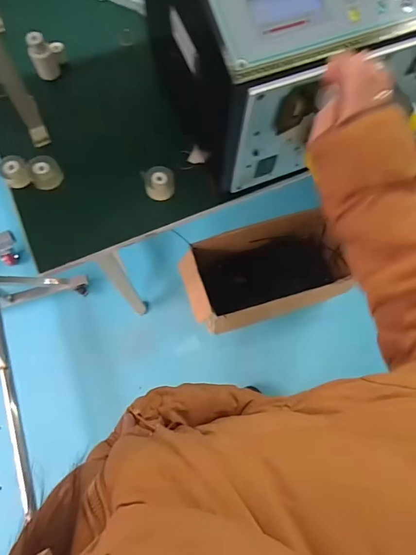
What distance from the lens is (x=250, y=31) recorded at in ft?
1.53

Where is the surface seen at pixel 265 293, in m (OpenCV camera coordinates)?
(0.227, 0.063, 1.453)

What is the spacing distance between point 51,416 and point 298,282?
1.00 metres

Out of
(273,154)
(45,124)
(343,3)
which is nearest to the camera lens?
(343,3)

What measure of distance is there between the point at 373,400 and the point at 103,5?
978 mm

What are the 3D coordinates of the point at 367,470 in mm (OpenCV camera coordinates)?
(83, 101, 190)

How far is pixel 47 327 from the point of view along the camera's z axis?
1276 mm

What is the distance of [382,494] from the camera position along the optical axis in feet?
0.57

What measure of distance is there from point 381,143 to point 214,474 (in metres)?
0.30

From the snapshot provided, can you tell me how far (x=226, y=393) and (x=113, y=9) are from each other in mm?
897

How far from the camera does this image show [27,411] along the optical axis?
113.1 cm

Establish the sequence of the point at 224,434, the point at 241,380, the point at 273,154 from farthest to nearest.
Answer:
the point at 241,380, the point at 273,154, the point at 224,434

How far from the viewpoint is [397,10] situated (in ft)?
1.62

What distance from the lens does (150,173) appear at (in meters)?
0.69

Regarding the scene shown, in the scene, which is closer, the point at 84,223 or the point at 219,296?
the point at 84,223

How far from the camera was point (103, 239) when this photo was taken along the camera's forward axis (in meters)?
0.83

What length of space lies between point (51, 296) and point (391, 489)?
51.83 inches

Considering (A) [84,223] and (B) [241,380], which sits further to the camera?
(B) [241,380]

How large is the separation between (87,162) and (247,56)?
1.610 feet

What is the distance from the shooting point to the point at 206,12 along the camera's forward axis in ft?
1.50

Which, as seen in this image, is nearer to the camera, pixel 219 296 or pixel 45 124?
pixel 45 124

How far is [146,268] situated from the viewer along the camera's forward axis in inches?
56.21

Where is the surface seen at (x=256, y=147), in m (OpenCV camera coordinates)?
(0.078, -0.206, 0.582)
